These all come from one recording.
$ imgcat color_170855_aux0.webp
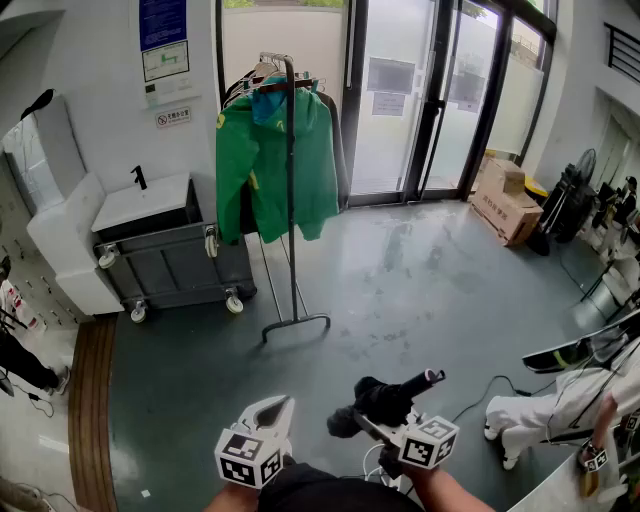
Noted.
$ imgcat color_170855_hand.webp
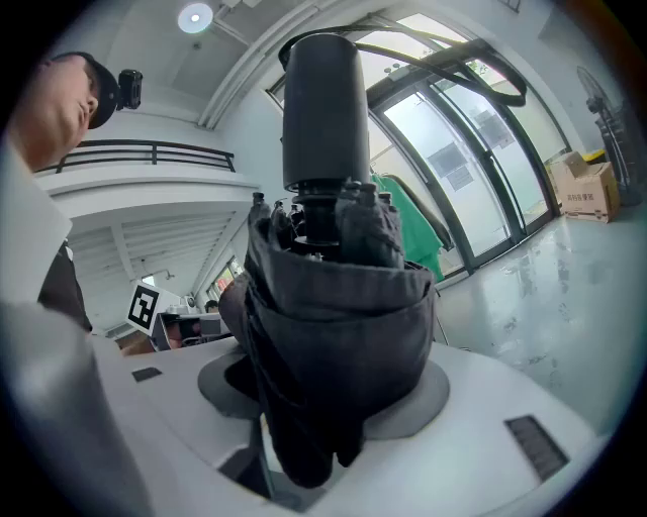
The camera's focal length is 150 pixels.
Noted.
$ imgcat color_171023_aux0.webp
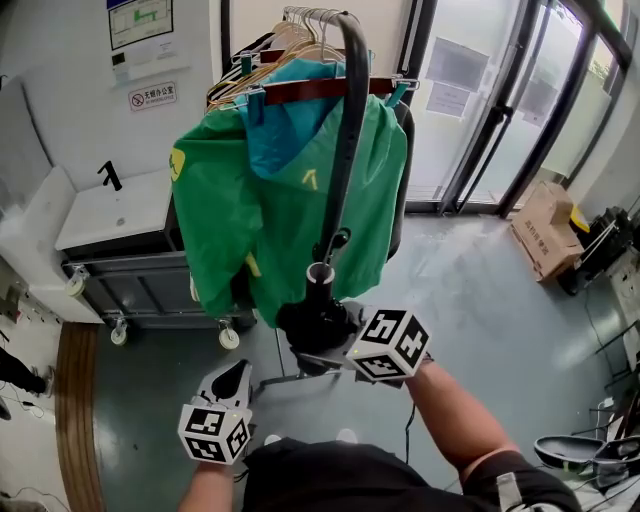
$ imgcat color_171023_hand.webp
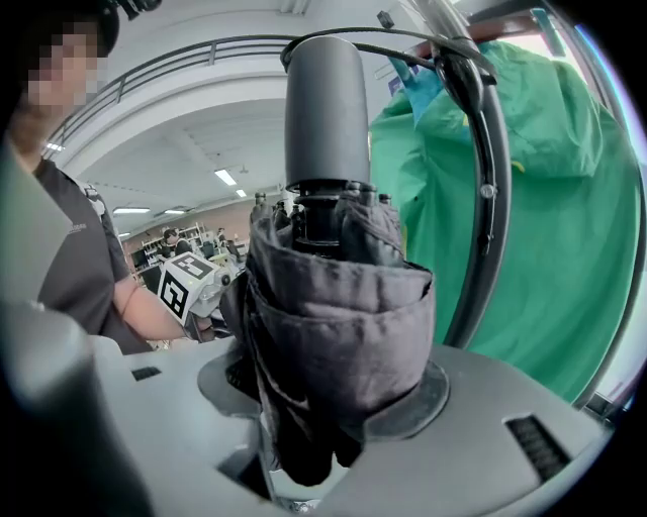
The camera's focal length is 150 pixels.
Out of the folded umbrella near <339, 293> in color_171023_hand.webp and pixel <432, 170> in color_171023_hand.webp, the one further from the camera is pixel <432, 170> in color_171023_hand.webp.
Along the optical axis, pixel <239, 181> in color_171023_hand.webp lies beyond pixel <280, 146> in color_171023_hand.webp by 1.00 meters.
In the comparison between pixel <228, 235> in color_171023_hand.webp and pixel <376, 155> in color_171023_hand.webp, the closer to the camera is pixel <376, 155> in color_171023_hand.webp.
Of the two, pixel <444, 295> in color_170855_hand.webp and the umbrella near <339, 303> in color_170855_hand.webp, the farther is pixel <444, 295> in color_170855_hand.webp.
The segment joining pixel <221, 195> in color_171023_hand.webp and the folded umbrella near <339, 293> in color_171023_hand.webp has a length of 4.80 meters.
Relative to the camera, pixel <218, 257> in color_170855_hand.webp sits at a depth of 3.28 meters.
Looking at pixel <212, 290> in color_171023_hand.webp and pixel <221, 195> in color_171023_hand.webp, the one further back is pixel <221, 195> in color_171023_hand.webp.
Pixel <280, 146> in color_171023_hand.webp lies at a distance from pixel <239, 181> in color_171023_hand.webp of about 1.76 meters.
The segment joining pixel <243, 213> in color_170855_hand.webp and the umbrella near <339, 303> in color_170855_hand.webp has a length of 2.94 meters.
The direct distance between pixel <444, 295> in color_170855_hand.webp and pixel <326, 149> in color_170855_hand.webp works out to 2.11 meters.
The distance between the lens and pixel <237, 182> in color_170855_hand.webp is 1.96 meters.
